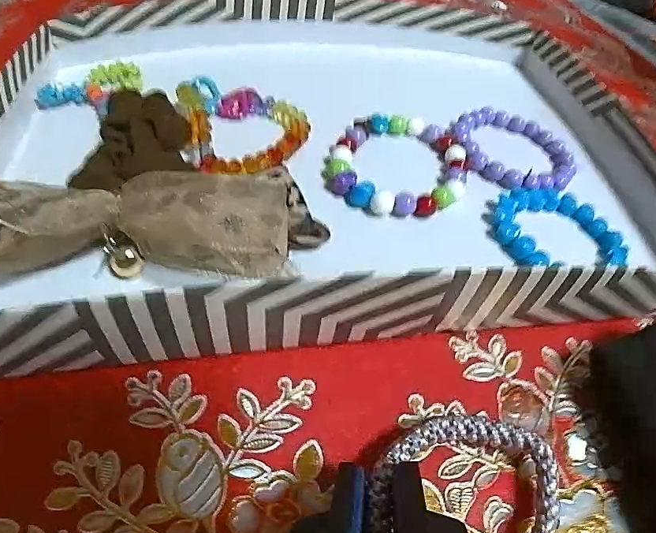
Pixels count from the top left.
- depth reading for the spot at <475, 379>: 153 mm
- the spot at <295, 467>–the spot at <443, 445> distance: 45 mm
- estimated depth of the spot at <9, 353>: 123 mm
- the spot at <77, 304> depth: 113 mm
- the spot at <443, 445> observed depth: 136 mm
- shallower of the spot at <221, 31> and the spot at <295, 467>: the spot at <295, 467>
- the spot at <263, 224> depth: 155 mm
